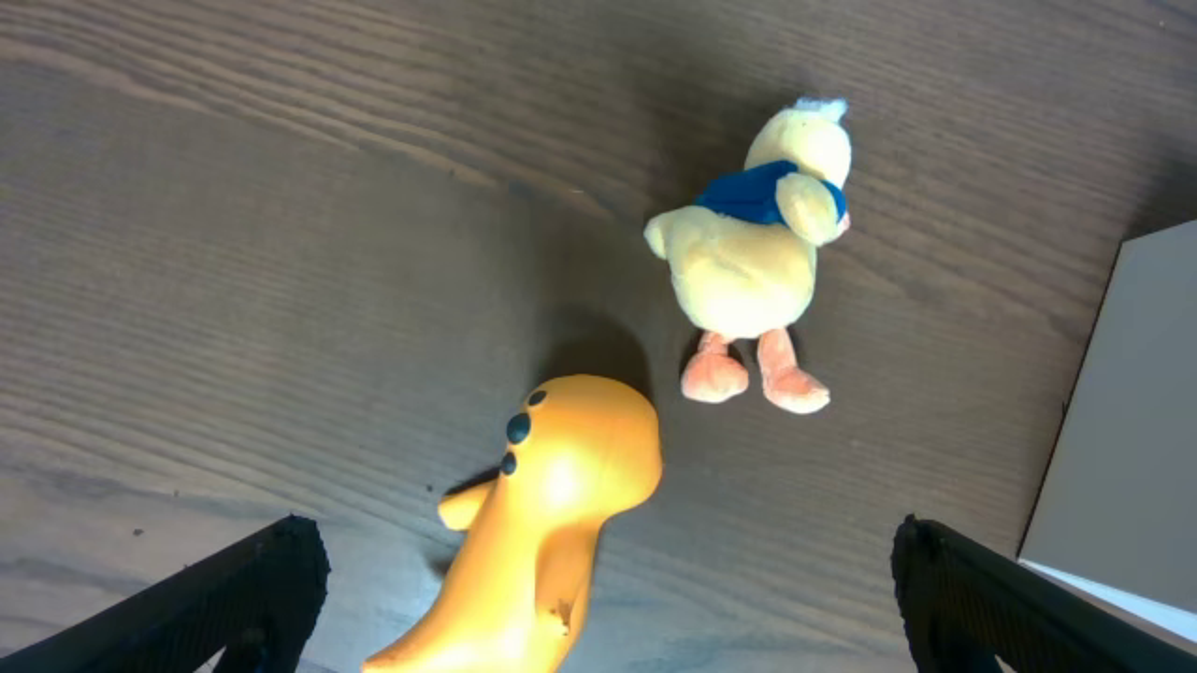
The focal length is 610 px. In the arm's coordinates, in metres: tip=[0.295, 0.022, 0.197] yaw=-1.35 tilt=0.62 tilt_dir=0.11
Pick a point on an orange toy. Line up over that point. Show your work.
Orange toy: pixel (500, 625)
Spot straight below the gripper: (573, 481)
Error right in the image ≈ -0.027 m
Error up in the image ≈ -0.051 m
Image right, in the arm's axes = (cos(yaw), sin(yaw)) = (cos(-1.35), sin(-1.35)) = (0.219, -0.976)
Image up, in the arm's axes = (-sin(yaw), cos(yaw)) = (0.976, 0.219)
Move = error right * image right + error up * image up = -0.027 * (0.219, -0.976) + (-0.051) * (0.976, 0.219) = (-0.056, 0.015) m
Goal = tip + move = (0.295, 0.022) + (-0.056, 0.015) = (0.239, 0.037) m
Distance to move = sqrt((-0.056)^2 + 0.015^2) = 0.058 m
Lined up before the move (within 0.02 m)? 0.058 >= 0.02, so no
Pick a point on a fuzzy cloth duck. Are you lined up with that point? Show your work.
Fuzzy cloth duck: pixel (737, 242)
Spot straight below the gripper: (573, 481)
Error right in the image ≈ 0.067 m
Error up in the image ≈ 0.098 m
Image right, in the arm's axes = (cos(yaw), sin(yaw)) = (cos(-1.35), sin(-1.35)) = (0.219, -0.976)
Image up, in the arm's axes = (-sin(yaw), cos(yaw)) = (0.976, 0.219)
Move = error right * image right + error up * image up = 0.067 * (0.219, -0.976) + 0.098 * (0.976, 0.219) = (0.110, -0.044) m
Goal = tip + move = (0.295, 0.022) + (0.110, -0.044) = (0.405, -0.022) m
Distance to move = sqrt(0.110^2 + (-0.044)^2) = 0.118 m
Lined up (within 0.02 m)? 0.118 >= 0.02, so no
